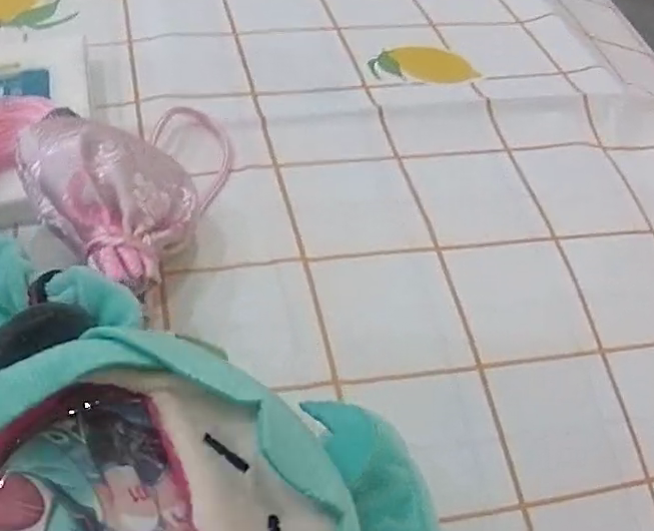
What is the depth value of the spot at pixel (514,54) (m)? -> Somewhere near 0.352 meters.
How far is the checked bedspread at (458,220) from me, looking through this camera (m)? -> 0.276 meters from the camera.
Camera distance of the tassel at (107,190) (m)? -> It's about 0.232 meters away.
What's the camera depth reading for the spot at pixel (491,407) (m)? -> Roughly 0.229 meters.
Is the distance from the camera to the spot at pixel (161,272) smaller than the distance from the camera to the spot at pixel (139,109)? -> yes
